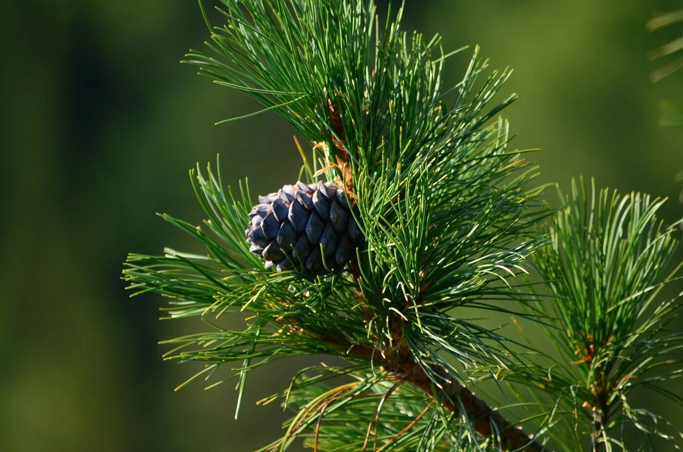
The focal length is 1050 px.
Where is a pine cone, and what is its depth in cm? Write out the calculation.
Location: (303, 227)
Edge pixels: (247, 228), (358, 228)
Size in the image = 358 − 247 = 111 px
Real size ≈ 6.5 cm
Distance from the camera = focal length × real size ÷ size in the image = 1050 × 6.5 ÷ 111 = 61.5 cm
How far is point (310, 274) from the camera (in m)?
0.625
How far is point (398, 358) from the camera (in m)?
0.640
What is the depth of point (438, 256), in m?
0.630
